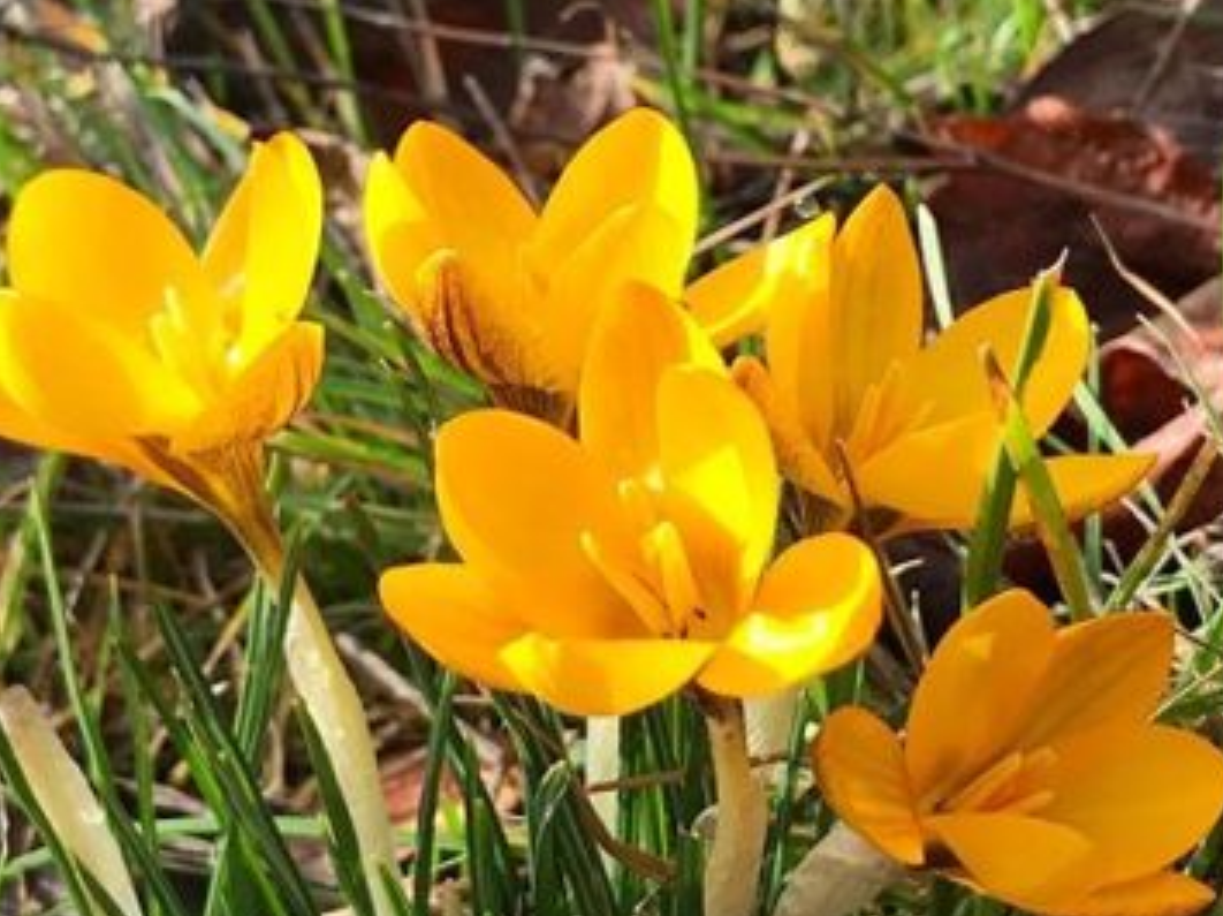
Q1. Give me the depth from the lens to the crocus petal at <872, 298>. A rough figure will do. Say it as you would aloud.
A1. Thirty-seven centimetres

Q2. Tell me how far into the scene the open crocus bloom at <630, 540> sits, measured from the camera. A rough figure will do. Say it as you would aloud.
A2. Thirty-four centimetres

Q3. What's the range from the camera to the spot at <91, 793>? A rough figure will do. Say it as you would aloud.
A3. Thirty-nine centimetres

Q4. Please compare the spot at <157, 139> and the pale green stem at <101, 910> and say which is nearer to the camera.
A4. The pale green stem at <101, 910>

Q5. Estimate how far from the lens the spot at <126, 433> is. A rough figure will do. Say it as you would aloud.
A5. Thirty-six centimetres

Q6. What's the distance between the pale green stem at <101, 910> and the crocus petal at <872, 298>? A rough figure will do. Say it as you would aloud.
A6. Nine centimetres

